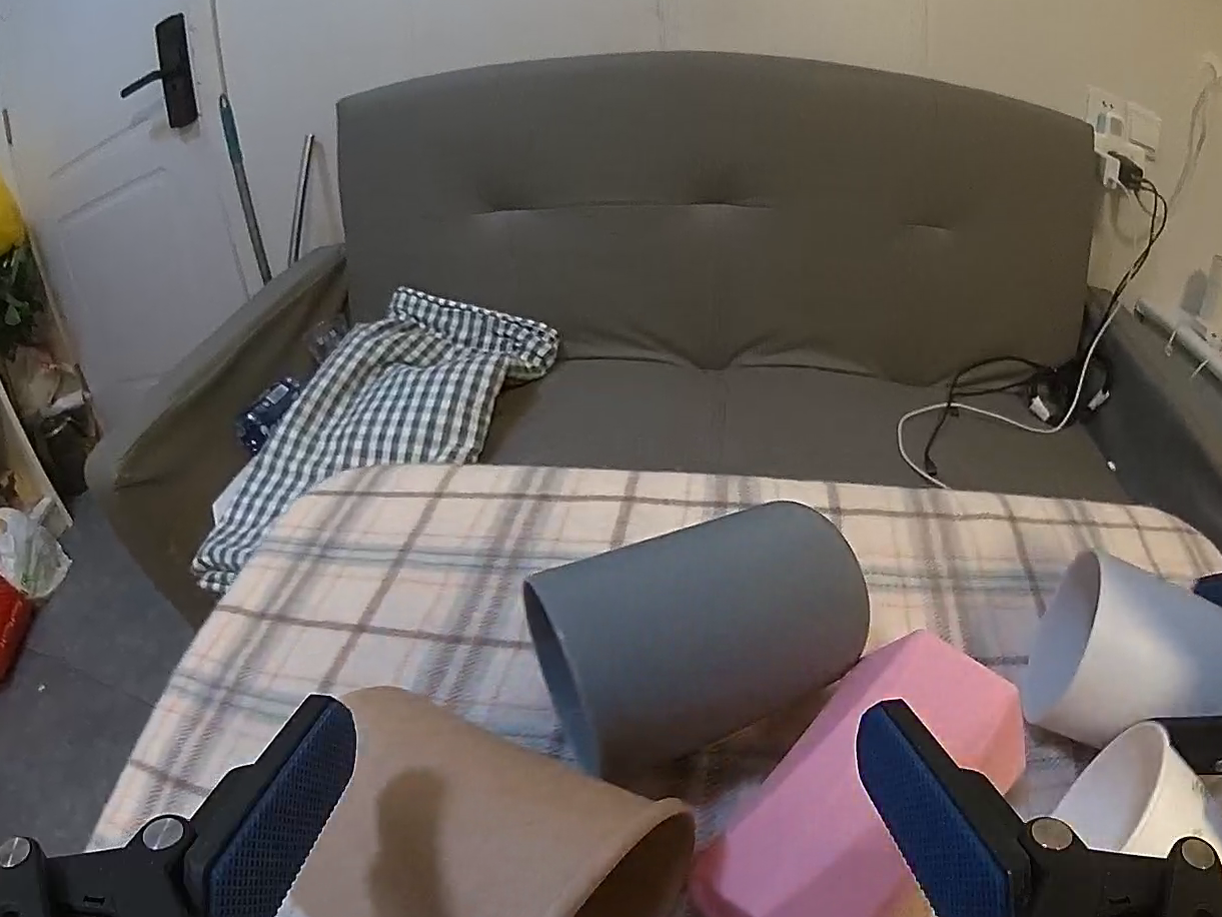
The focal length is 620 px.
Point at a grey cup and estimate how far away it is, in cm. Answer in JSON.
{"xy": [698, 635], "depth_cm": 16.8}
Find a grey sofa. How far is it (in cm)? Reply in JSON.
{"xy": [728, 244], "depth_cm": 76.0}
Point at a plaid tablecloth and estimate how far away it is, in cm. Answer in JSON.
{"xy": [387, 565], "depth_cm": 28.4}
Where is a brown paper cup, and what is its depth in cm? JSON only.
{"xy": [487, 885], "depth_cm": 9.8}
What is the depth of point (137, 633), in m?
0.925
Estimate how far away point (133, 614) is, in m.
0.961
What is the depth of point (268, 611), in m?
0.262
